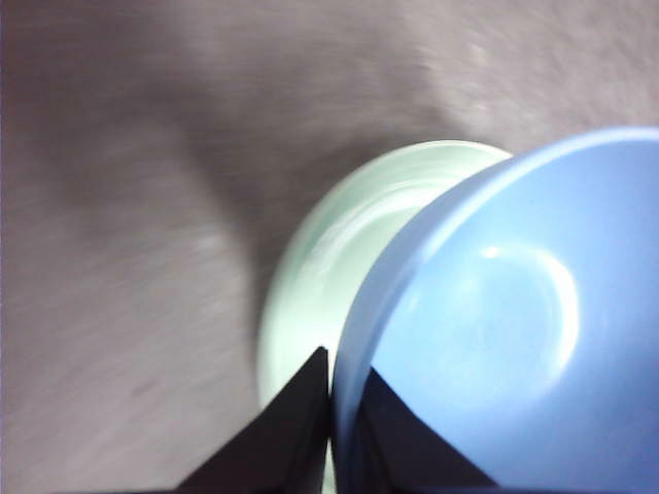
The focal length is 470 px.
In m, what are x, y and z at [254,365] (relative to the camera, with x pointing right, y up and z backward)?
(-0.040, -0.057, -0.227)

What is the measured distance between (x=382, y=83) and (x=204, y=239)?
4.88 inches

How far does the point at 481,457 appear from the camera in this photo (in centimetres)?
16.6

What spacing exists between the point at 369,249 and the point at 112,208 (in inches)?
4.80

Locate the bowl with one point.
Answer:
[515, 330]

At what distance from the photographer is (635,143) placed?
0.112 meters

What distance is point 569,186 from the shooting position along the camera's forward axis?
0.136 metres

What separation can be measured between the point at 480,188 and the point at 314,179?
14.8 centimetres

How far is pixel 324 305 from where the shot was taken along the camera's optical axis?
0.234 meters

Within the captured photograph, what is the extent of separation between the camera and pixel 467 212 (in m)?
0.092

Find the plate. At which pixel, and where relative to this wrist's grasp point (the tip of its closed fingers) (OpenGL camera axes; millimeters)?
(331, 256), offset (-4, 25, -108)

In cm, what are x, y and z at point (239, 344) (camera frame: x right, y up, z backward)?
(-4.7, -4.6, -22.4)

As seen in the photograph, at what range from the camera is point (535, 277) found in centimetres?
16.7

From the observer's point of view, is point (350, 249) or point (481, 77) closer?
point (350, 249)

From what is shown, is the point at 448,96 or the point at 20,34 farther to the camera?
the point at 448,96

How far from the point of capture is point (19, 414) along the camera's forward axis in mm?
192

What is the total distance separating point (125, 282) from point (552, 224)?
17.3cm

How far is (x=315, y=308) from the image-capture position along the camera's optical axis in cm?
23.1

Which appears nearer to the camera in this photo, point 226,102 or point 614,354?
point 614,354
